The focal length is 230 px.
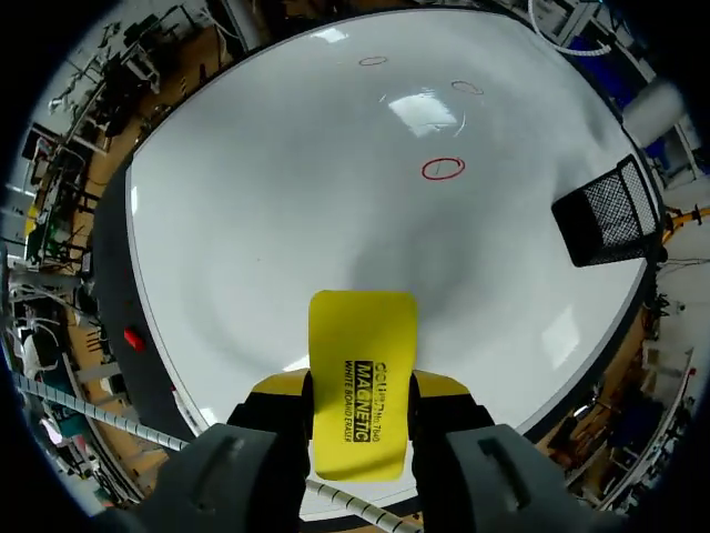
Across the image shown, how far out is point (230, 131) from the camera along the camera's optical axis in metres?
0.19

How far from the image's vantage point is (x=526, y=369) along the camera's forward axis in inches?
6.35

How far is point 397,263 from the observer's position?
0.17m

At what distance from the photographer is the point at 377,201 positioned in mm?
179

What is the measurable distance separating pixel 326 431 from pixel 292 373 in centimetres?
3.2

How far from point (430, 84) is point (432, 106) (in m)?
0.04

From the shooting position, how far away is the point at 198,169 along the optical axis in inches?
7.60

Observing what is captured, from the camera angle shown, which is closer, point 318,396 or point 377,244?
point 318,396

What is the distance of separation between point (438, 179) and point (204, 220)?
0.22 meters

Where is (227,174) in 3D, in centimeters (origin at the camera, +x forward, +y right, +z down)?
(18.9, -13.1, -9.5)

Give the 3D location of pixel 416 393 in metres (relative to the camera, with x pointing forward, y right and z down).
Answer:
(0.084, 0.022, 0.049)

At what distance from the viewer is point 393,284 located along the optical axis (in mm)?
174

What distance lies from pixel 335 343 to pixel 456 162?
178 mm

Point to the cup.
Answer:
(606, 211)

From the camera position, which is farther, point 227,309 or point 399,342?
point 227,309

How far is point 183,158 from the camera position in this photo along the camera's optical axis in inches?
7.75

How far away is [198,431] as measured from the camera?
6.58 inches

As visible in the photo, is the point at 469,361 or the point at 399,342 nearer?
the point at 399,342

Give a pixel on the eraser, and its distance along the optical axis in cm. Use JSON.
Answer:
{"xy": [362, 376], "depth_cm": 9.2}
